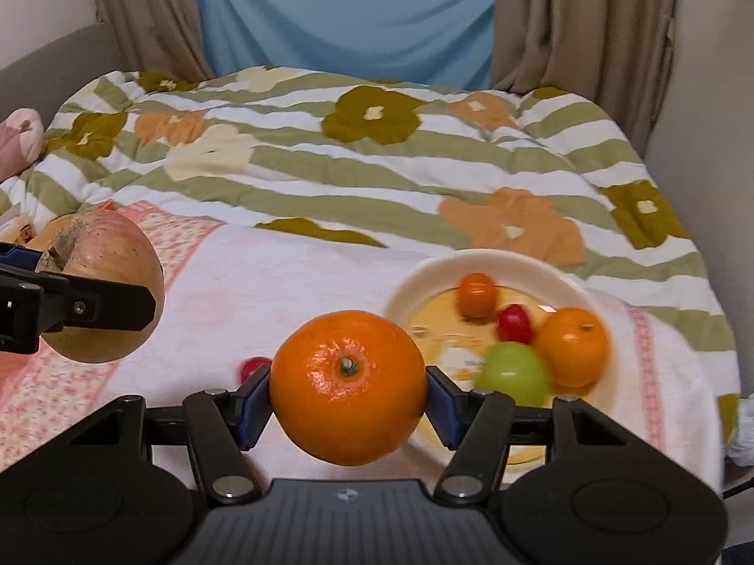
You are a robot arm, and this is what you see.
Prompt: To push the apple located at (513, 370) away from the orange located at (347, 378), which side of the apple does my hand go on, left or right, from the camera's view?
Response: left

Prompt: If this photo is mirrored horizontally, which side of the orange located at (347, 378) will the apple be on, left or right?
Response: left

